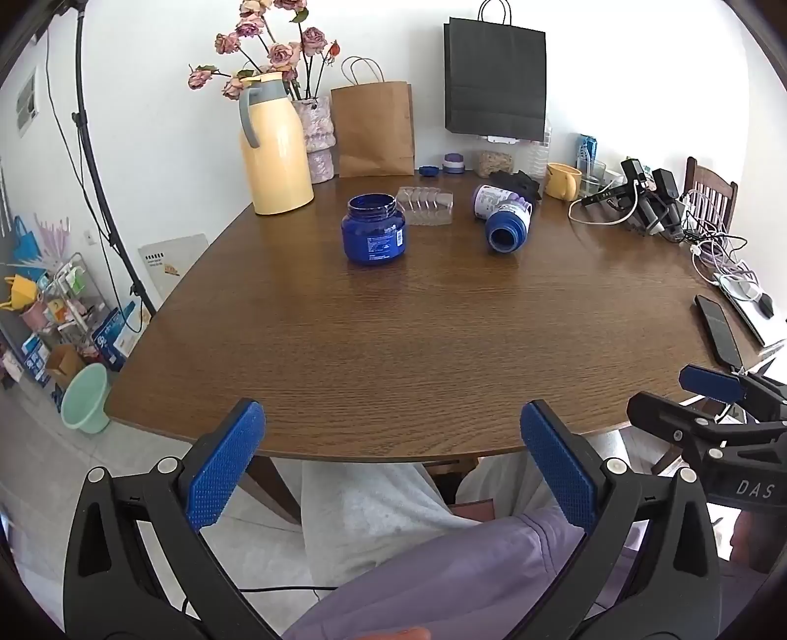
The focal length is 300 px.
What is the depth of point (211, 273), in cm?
43.2
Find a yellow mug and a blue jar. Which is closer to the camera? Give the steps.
Yellow mug: pixel (564, 180), depth: about 58.3 cm
Blue jar: pixel (373, 225), depth: about 37.3 cm
Depths: 37.3 < 58.3
Closer to the camera: blue jar
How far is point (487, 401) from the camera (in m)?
0.248
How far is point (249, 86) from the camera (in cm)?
42.3
